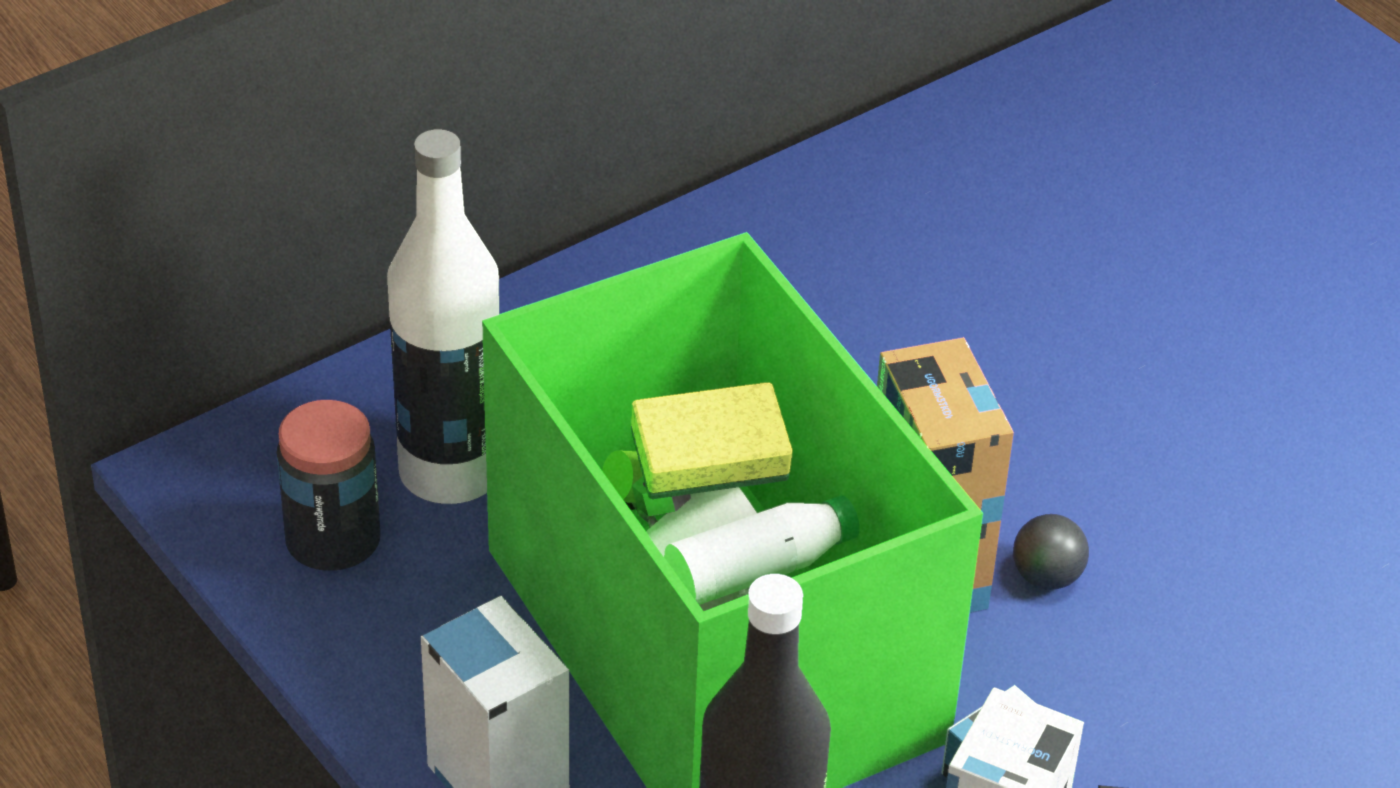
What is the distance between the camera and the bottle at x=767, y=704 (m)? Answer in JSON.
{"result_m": 1.69}

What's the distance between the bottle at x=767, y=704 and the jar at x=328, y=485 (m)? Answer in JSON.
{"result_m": 0.44}

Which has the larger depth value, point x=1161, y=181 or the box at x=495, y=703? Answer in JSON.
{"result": "point x=1161, y=181"}

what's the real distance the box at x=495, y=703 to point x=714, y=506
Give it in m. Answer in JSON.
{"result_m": 0.22}

